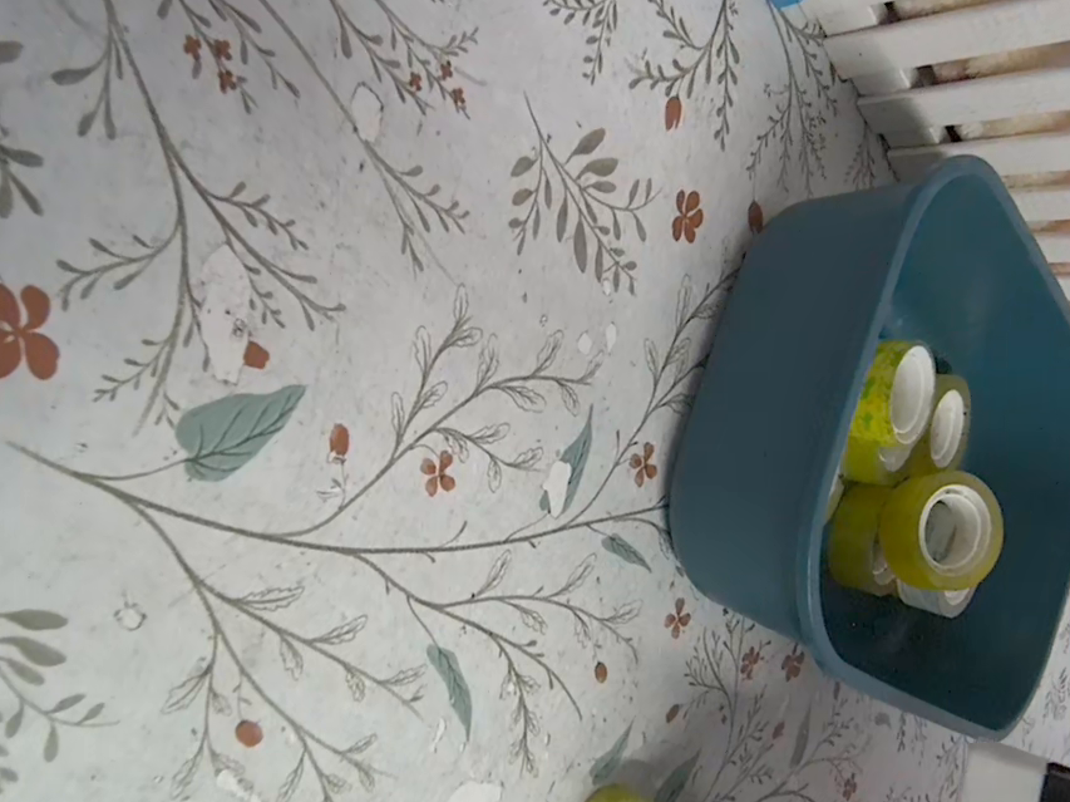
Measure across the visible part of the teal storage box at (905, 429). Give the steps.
True size ≈ 16.8 cm
Opposite edges: (822, 667), (995, 177)
Apparent size = √((995 − 822)² + (667 − 177)²) = 520 px
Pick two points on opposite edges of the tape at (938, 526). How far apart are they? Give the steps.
True size ≈ 5.3 cm
Opposite edges: (878, 530), (1001, 530)
Apparent size = 1001 − 878 = 123 px
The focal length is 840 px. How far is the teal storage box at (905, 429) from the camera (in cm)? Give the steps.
Distance = focal length × true size / apparent size = 840 × 16.8 / 520 = 27.1 cm
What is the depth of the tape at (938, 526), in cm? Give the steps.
Distance = focal length × true size / apparent size = 840 × 5.3 / 123 = 36.2 cm
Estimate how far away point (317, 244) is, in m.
0.201
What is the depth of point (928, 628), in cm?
43.8
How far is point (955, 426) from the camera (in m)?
0.414
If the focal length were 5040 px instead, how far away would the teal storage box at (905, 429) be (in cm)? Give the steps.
Distance = focal length × true size / apparent size = 5040 × 16.8 / 520 = 162.8 cm
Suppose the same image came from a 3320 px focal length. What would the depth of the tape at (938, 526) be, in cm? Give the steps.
Distance = focal length × true size / apparent size = 3320 × 5.3 / 123 = 143.1 cm
